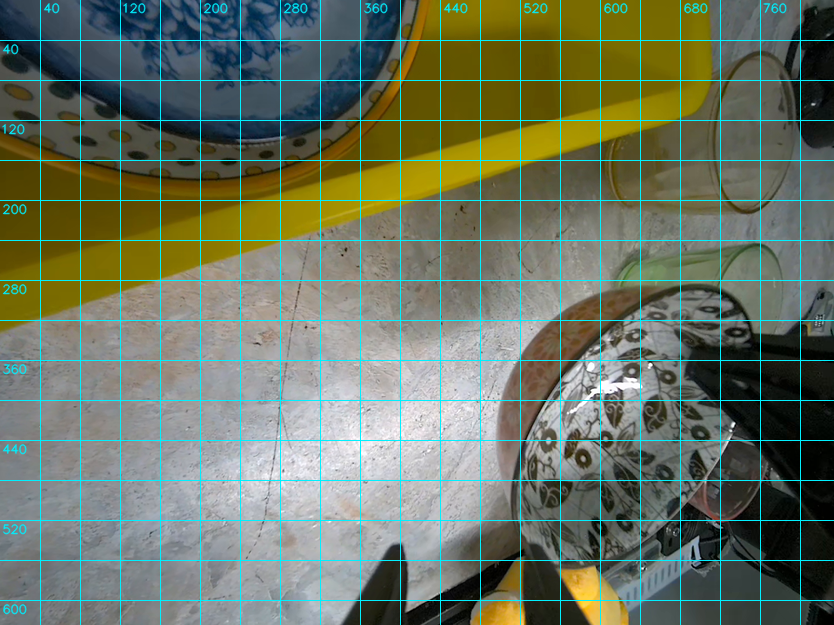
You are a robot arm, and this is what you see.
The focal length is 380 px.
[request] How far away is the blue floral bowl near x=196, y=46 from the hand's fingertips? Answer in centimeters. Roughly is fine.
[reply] about 17 cm
